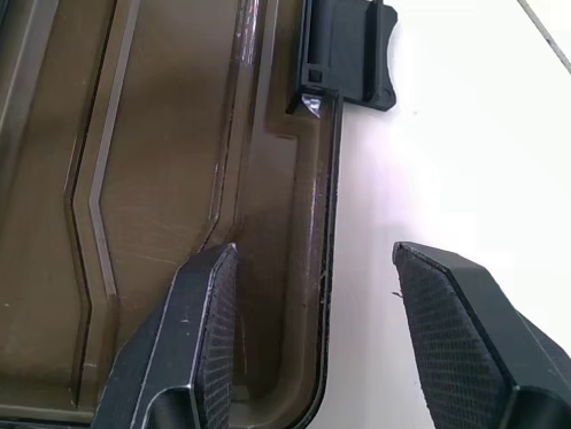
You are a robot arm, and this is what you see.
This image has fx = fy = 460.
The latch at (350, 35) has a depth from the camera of 0.13 m.
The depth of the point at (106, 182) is 0.10 m.
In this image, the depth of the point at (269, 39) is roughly 0.13 m.
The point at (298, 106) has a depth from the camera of 0.12 m.
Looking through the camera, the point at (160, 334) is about 0.07 m away.
